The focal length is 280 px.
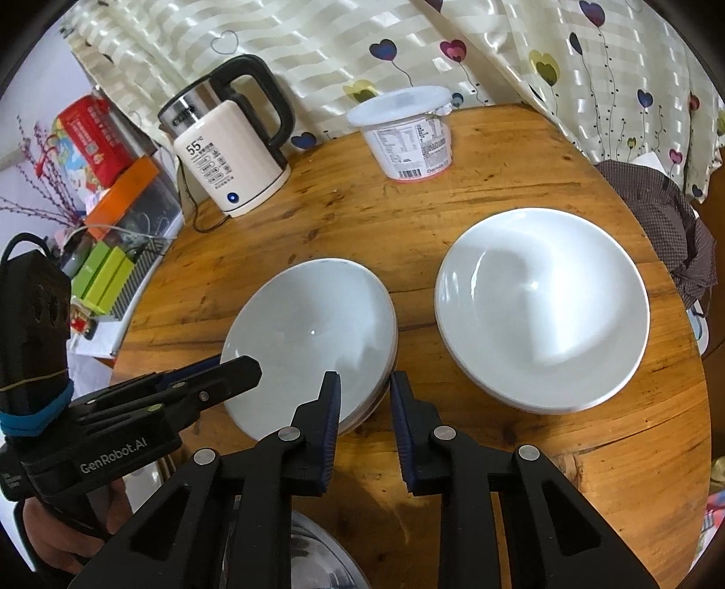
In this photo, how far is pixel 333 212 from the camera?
30.6cm

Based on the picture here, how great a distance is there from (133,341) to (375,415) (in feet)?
1.479

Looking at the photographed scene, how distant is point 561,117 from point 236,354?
2.081ft

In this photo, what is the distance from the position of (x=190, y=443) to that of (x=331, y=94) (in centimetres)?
55.3

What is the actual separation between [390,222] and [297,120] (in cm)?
33.6

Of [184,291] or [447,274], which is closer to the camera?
[447,274]

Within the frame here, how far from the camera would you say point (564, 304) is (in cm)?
12.8

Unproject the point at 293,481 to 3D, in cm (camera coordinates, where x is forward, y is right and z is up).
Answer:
(6.3, -1.8, -4.7)

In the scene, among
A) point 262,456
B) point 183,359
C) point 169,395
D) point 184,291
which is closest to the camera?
point 262,456

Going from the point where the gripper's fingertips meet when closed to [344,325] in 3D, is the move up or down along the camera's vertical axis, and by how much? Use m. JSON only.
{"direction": "up", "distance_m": 0.025}

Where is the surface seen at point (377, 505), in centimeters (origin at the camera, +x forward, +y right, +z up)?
(13.4, 0.9, -11.6)

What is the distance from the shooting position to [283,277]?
0.174 meters

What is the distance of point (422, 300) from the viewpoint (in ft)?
0.657

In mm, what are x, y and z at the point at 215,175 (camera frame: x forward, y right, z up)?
(348, -224, 203)

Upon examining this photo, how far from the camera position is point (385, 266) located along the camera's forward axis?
0.231 meters

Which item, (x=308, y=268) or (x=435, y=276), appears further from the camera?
(x=435, y=276)

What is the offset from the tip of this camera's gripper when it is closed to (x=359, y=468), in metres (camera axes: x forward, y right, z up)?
(0.022, -0.003, -0.062)

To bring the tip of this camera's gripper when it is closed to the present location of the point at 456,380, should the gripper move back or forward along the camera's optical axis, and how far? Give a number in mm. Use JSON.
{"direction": "forward", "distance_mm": 30}

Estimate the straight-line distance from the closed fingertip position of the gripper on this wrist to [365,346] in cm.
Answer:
3.1

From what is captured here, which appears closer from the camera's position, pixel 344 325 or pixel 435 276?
pixel 344 325

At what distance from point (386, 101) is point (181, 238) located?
49.5cm

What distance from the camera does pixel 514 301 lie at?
0.452 feet

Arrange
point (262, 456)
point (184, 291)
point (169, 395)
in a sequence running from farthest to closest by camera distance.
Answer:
1. point (184, 291)
2. point (169, 395)
3. point (262, 456)

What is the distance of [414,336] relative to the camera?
187 mm

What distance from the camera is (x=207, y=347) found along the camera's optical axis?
0.869 feet

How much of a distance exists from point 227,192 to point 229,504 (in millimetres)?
433

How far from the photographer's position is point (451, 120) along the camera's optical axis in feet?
1.163
